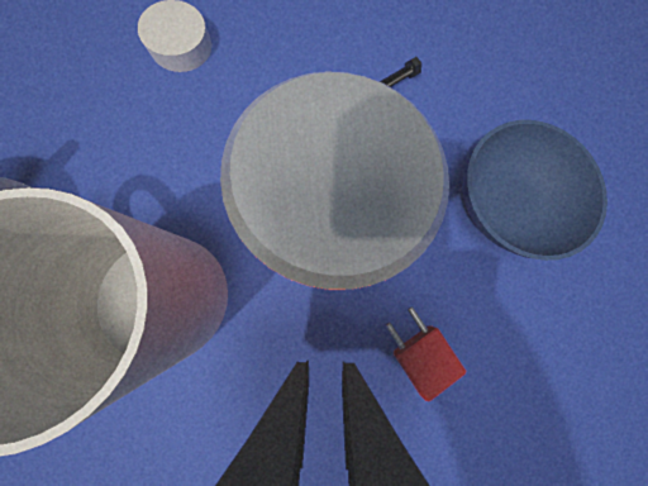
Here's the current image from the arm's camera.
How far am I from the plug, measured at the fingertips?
10.5 cm

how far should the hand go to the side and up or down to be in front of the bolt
6.0 cm to the right; 11.8 cm up

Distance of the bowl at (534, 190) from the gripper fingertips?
21.5 cm

